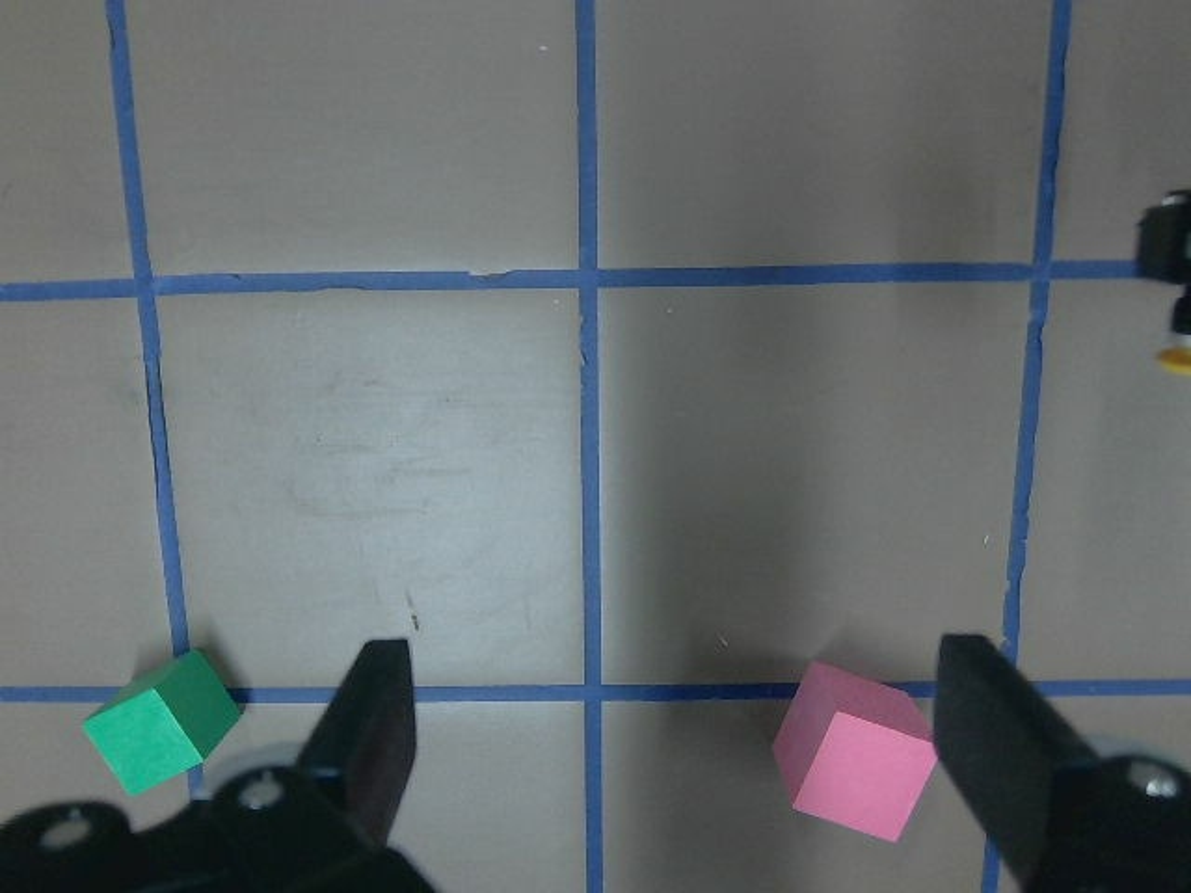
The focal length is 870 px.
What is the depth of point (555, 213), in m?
0.449
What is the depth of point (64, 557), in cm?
48.8
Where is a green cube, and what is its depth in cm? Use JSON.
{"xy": [172, 715], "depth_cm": 45.2}
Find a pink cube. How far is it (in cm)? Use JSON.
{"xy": [853, 752], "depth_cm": 43.8}
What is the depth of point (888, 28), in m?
0.430
